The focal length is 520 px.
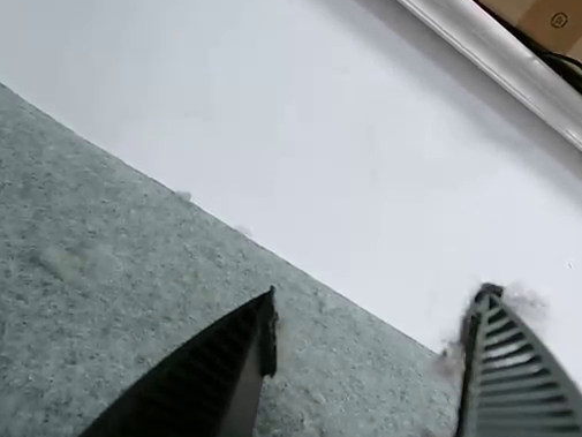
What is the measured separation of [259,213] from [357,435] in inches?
8.19

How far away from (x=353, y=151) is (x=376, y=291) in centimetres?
14.5

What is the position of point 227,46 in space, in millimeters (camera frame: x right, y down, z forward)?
(-50, -134, 411)

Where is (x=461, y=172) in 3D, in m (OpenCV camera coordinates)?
(0.148, -0.040, 0.451)

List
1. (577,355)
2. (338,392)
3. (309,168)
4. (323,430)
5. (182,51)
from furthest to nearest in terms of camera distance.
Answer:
(577,355) > (309,168) > (182,51) > (338,392) > (323,430)

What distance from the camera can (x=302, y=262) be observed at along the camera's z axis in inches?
19.41

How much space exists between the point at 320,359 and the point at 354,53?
9.42 inches

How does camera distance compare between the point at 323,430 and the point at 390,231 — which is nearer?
the point at 323,430

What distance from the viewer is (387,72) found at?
1.366 feet

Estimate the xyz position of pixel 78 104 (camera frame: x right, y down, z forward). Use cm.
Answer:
(-17.4, -9.4, 43.3)

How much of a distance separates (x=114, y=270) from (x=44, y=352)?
86 millimetres

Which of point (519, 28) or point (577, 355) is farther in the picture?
point (577, 355)

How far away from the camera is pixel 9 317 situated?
0.847 ft

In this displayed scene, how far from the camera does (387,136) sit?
439 millimetres

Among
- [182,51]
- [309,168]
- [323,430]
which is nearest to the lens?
[323,430]

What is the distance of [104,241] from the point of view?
1.149 feet

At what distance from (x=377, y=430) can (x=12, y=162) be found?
1.036ft

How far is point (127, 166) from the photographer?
448 mm

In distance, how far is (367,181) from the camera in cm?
45.7

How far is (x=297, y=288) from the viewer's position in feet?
1.516

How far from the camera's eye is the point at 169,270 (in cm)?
37.0

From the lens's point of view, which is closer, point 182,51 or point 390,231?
point 182,51

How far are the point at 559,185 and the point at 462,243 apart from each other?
0.313ft
